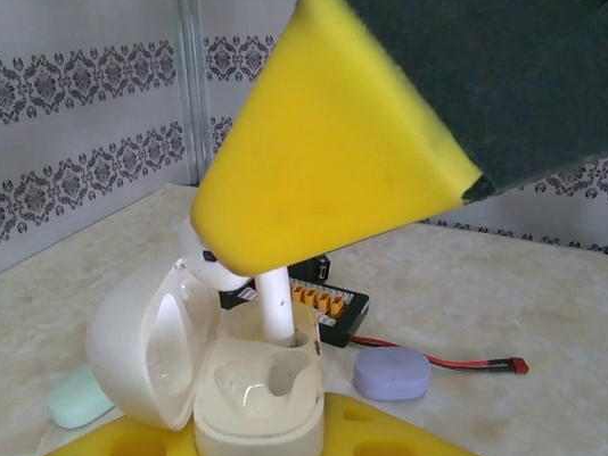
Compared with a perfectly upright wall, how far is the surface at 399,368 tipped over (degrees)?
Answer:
86°
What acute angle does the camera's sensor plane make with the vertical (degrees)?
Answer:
25°
